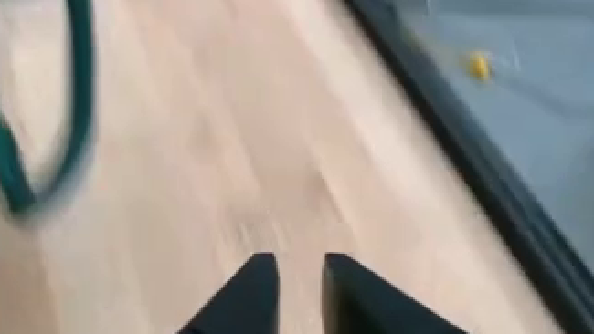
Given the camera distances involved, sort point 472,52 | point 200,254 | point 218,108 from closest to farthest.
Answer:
point 200,254 < point 218,108 < point 472,52

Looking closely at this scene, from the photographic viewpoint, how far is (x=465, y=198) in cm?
44.2

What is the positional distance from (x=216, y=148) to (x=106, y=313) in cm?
13.9

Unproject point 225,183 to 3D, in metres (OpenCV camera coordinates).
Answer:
(-0.047, 0.011, 0.375)

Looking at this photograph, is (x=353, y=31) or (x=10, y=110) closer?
(x=10, y=110)

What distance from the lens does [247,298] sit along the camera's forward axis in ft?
0.273

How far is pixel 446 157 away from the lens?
1.530ft

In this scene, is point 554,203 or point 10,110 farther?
point 554,203

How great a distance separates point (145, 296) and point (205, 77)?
0.187 m

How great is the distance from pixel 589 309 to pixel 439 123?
168mm

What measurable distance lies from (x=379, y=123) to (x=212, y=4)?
173 mm

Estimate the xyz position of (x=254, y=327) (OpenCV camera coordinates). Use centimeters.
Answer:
(-0.5, 2.0, 7.4)

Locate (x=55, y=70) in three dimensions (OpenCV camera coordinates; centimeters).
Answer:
(-16.5, -6.6, 38.8)

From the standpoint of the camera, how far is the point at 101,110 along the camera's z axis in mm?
379

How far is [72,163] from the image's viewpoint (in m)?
0.228

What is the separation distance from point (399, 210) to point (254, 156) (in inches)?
4.16

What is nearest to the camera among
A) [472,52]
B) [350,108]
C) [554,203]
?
[350,108]

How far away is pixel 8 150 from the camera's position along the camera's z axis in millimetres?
180

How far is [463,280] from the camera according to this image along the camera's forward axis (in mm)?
390

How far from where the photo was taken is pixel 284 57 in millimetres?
481

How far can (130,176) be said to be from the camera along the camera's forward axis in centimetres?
35.3

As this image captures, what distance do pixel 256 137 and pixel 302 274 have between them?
108mm
